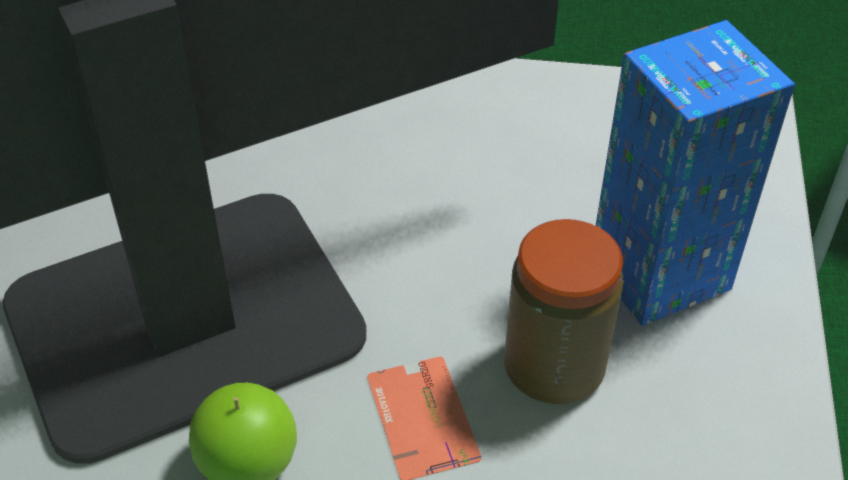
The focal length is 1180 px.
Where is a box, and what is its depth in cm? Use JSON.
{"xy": [689, 164], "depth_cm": 71.2}
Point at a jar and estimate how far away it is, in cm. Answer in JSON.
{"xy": [562, 310], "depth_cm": 70.7}
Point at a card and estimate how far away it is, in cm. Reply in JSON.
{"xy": [423, 418], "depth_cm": 77.1}
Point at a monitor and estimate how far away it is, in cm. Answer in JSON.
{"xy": [143, 148], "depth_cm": 66.3}
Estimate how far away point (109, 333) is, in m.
0.81
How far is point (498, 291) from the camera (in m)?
0.84
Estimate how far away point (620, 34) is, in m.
2.42
